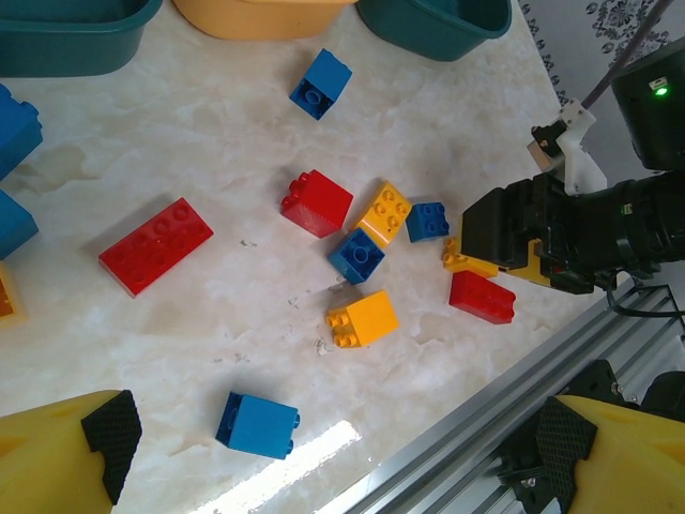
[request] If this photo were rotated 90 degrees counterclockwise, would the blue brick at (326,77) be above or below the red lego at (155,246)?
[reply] above
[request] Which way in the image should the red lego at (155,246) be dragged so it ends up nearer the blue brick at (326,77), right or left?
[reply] right
